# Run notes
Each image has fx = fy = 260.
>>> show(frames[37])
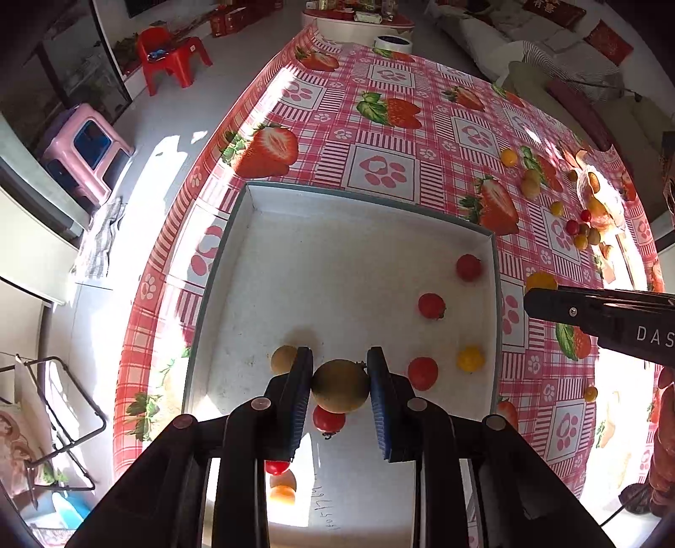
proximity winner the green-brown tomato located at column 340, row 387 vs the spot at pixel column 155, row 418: The green-brown tomato located at column 340, row 387.
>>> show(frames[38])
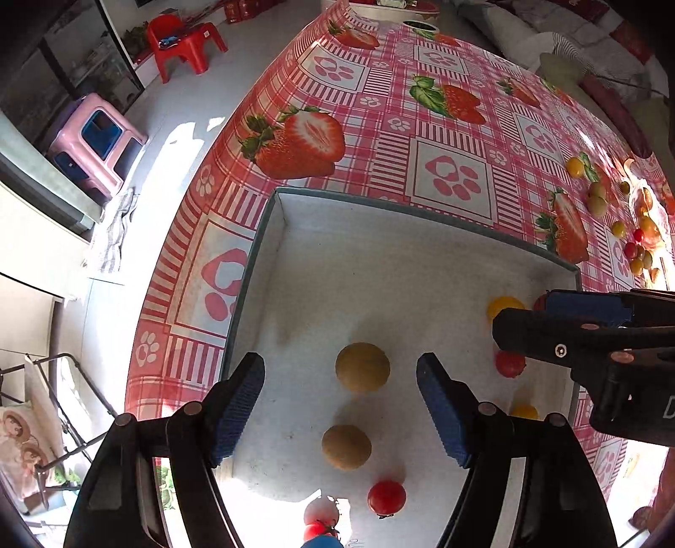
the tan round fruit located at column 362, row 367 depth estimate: 5 inches.
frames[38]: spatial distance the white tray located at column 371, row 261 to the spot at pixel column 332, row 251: 1 inch.
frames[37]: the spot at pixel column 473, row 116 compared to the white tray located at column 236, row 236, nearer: The white tray located at column 236, row 236.
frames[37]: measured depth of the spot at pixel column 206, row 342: 6 inches.
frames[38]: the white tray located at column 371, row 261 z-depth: 6 inches.
